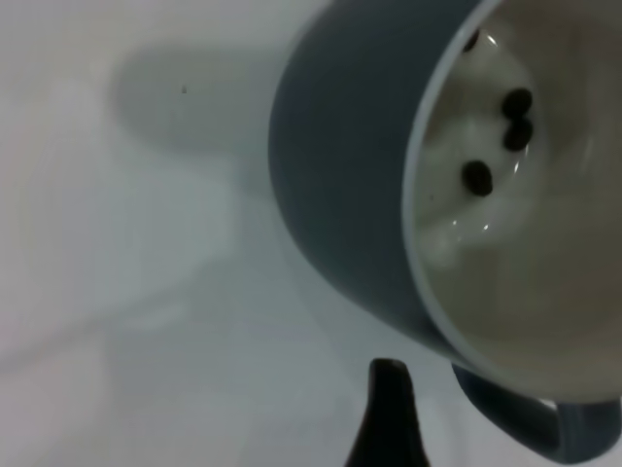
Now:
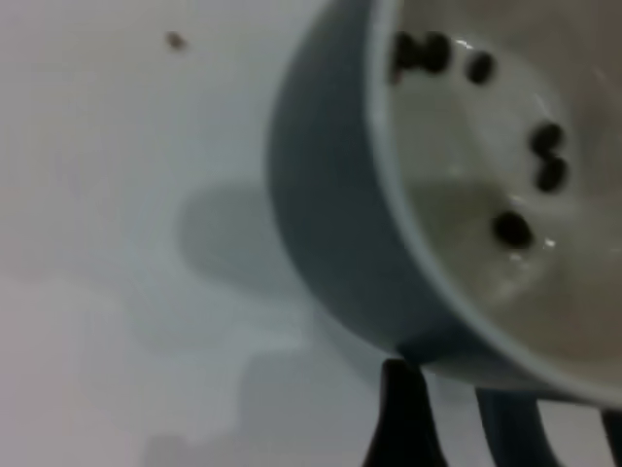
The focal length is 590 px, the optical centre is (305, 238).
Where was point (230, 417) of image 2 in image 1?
out of view
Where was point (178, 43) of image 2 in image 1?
out of view
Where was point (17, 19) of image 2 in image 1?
out of view
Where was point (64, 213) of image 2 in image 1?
out of view
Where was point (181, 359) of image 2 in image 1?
out of view
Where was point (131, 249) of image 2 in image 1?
out of view
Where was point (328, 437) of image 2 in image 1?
out of view
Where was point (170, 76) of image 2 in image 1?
out of view
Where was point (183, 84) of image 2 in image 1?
out of view
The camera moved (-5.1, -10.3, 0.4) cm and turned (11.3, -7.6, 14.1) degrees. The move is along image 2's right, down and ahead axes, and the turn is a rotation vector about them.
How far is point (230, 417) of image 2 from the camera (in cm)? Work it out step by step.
Same point in image 1: out of view, so can't triangulate
Depth ≈ 16.7 cm
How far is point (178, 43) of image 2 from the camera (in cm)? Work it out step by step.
Same point in image 1: out of view, so can't triangulate
Depth ≈ 16.6 cm
